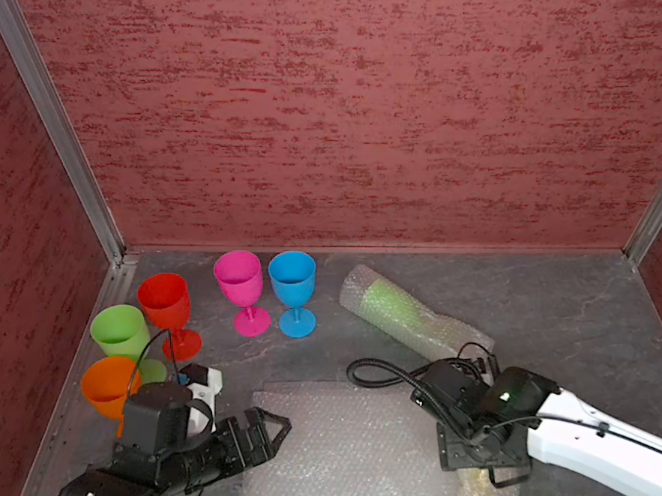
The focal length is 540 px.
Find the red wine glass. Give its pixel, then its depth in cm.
(165, 303), 92.6 cm
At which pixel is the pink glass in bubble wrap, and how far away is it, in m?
(240, 276), 0.991 m
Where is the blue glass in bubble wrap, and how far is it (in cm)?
(293, 273), 99.7 cm
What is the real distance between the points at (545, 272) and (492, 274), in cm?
12.1
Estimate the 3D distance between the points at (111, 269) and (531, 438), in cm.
106.2
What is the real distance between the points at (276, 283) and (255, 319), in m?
0.156
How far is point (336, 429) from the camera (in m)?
0.930
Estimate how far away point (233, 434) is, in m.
0.641
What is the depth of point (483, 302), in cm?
114.0
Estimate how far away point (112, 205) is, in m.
1.179
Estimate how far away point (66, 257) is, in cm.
106.3
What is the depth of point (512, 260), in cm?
123.4
